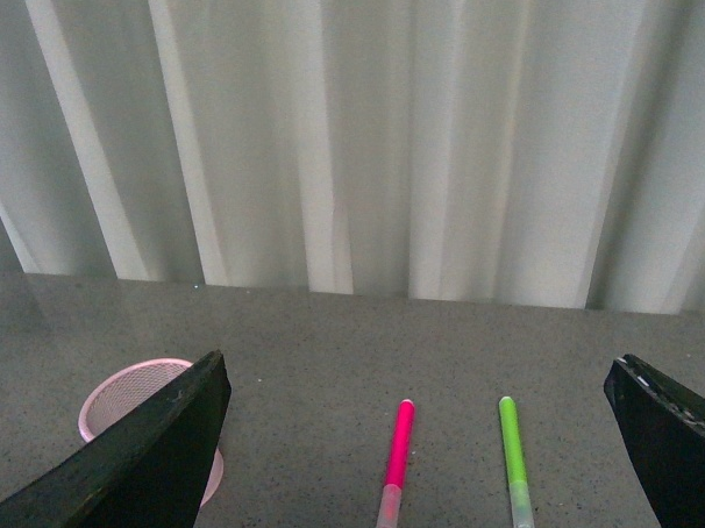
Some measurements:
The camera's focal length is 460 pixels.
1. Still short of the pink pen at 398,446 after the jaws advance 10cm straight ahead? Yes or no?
Yes.
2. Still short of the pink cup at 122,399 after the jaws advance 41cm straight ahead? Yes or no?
No.
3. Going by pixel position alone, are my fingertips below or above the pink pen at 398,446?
In the photo, the fingertips are above the pink pen at 398,446.
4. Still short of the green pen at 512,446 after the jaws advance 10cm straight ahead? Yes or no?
Yes.
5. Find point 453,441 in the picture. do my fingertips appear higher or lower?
The fingertips are higher in the picture.
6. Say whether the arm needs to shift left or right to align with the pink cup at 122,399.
Hmm, left.
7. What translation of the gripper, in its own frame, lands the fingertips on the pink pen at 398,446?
Move 1.5cm to the right, 28.3cm down and 20.4cm forward.
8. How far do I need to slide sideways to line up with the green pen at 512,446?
11.7cm to the right.
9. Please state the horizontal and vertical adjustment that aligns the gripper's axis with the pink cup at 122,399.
The sideways and vertical offset from the gripper's axis to the pink cup at 122,399 is 21.9cm to the left and 22.2cm down.
